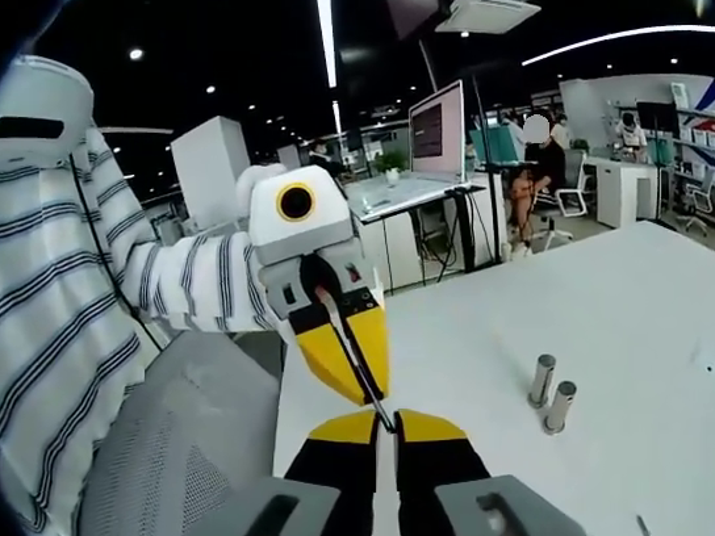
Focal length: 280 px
For this image, determine the depth of the spot at (530, 273). 49.4 cm.
Which lies at the greater depth: the spot at (335, 100) or the spot at (518, 306)? The spot at (335, 100).
I'm wondering how far the spot at (283, 235) is from the spot at (530, 273). 50.5 cm.
Quick check: how far is the spot at (444, 410) from the spot at (392, 444)? 7.2 cm.
Is the spot at (392, 444) at a shallower depth than the spot at (299, 247)? No.
Estimate the distance from the camera to the spot at (444, 410). 27.6 cm.
From the camera, how far is the spot at (283, 235)? 19.4 cm.
